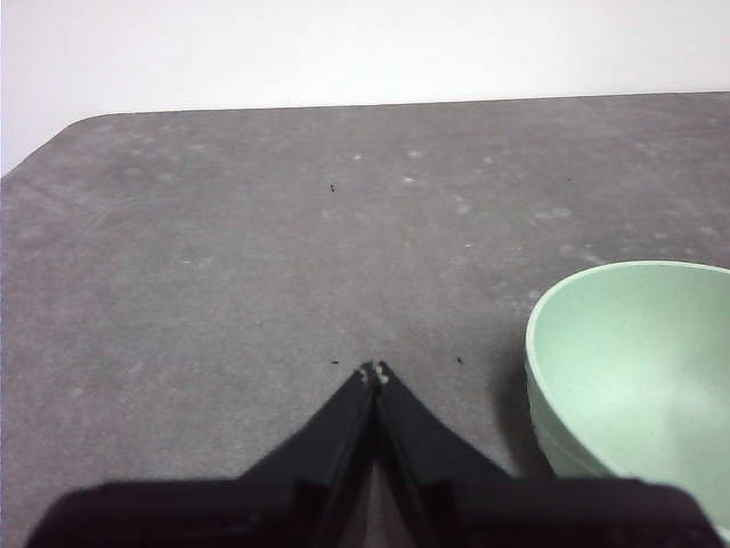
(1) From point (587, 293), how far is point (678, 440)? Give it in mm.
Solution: Looks like 81 mm.
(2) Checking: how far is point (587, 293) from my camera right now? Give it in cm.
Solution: Close to 25.1 cm.
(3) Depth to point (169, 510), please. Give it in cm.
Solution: 5.4 cm.
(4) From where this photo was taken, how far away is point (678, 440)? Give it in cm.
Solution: It's roughly 24.7 cm from the lens.
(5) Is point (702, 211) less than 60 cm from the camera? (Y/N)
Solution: Y.
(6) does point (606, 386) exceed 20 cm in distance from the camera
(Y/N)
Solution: Y.
